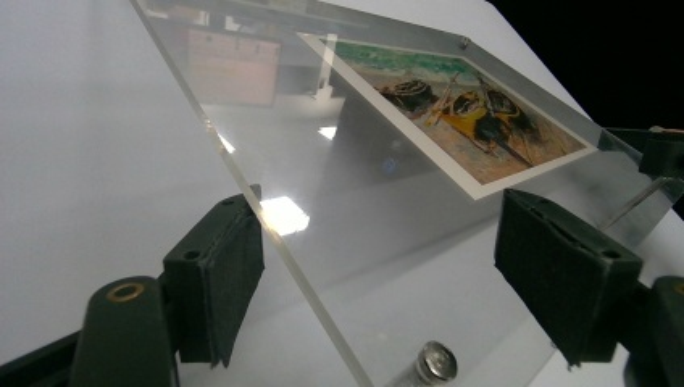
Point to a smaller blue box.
I can't answer that: there isn't a smaller blue box in the photo.

For my depth test, please say which of the surface at (504,123) and the surface at (638,341) is the farther object. Answer in a sentence.
Given the surface at (504,123) and the surface at (638,341), the farther one from the lens is the surface at (504,123).

Where in the image can you see a small round metal stud?
(436,360)

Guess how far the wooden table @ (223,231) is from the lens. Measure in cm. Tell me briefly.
No wooden table in view, so I can't say.

